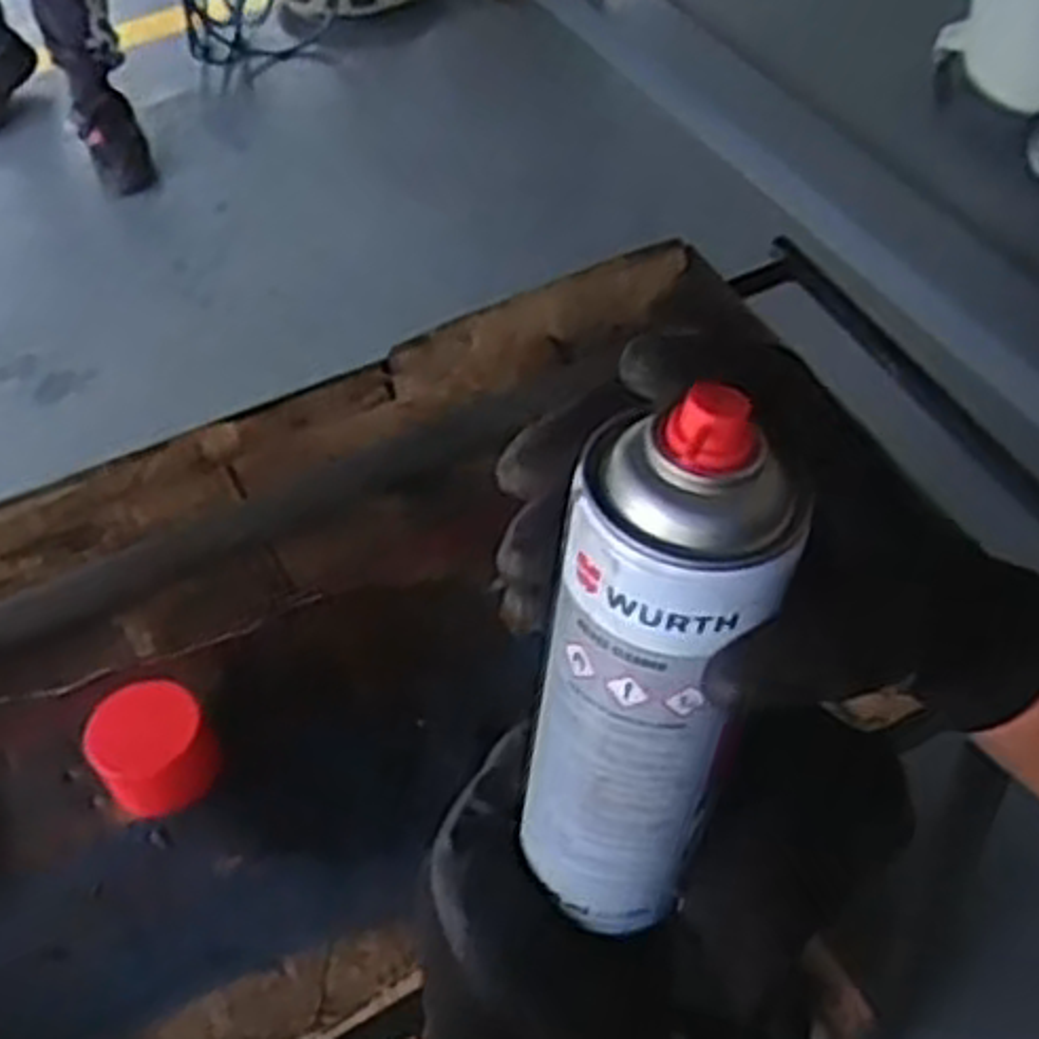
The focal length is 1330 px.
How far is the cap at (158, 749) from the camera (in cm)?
77.5
